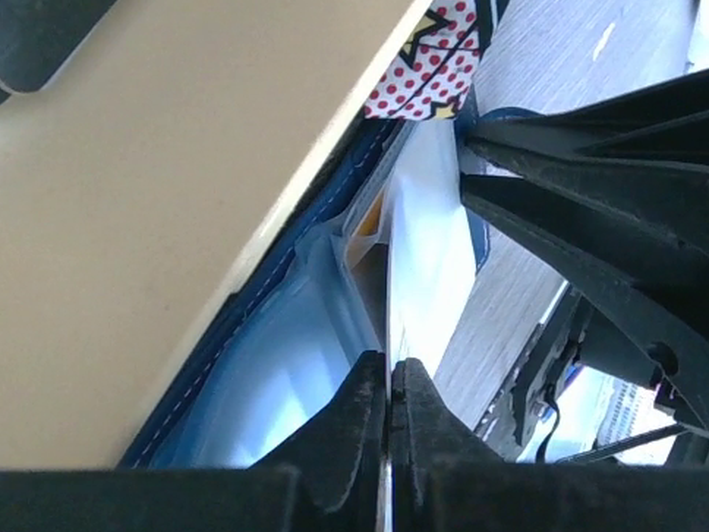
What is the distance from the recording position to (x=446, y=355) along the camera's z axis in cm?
25.1

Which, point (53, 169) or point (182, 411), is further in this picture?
point (182, 411)

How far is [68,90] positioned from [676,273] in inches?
5.21

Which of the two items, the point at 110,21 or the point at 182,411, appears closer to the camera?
the point at 110,21

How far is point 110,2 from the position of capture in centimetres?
7.5

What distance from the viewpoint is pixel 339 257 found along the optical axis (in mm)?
139

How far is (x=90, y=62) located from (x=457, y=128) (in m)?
0.121

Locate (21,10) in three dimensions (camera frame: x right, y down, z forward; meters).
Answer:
(-0.035, -0.027, 0.069)

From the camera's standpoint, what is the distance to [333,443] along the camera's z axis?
0.284 ft

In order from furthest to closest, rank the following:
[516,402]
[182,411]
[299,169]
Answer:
[516,402] > [182,411] > [299,169]

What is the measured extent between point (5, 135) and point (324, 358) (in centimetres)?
8.6

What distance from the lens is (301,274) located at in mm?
132

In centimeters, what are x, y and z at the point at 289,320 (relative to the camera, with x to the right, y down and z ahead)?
(-1.3, 1.1, 13.0)

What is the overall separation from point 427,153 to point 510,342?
19.4 centimetres

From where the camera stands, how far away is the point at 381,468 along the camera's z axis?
8.2 cm

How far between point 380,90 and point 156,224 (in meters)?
0.071

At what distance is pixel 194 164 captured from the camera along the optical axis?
0.212 ft

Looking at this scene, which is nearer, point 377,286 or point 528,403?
point 377,286

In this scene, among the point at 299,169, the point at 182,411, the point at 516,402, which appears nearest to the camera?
the point at 299,169

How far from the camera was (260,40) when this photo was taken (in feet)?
0.232

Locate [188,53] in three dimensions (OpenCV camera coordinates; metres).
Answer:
(-0.018, -0.024, 0.073)

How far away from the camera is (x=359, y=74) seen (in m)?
0.065
